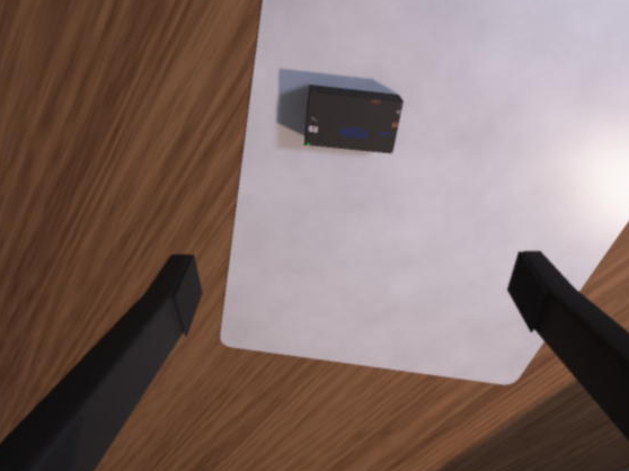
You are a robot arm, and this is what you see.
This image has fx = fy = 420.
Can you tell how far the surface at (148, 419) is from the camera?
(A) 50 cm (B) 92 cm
A
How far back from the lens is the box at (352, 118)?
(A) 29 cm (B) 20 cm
A
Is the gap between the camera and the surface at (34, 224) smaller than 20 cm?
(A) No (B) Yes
A
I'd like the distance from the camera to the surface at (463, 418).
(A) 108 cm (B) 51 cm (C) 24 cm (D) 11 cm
B
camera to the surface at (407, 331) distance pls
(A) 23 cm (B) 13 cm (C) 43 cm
C
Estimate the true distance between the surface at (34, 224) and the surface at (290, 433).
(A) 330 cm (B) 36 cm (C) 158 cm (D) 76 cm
B
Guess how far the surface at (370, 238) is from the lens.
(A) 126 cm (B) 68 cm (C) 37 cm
C
